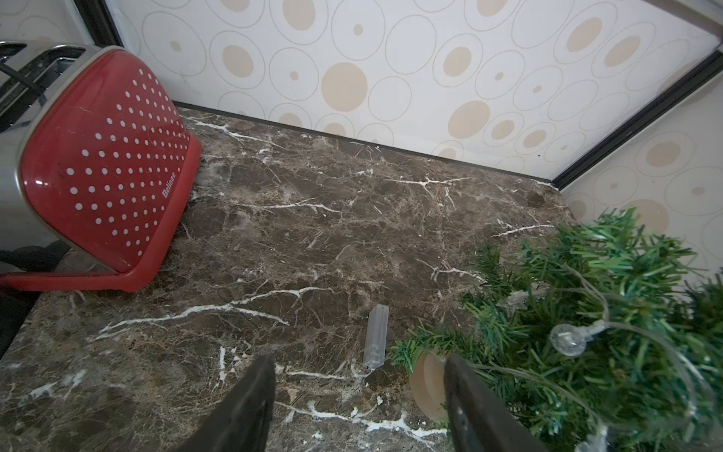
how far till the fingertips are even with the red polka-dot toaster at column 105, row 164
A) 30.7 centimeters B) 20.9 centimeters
B
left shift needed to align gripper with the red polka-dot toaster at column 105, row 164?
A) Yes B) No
A
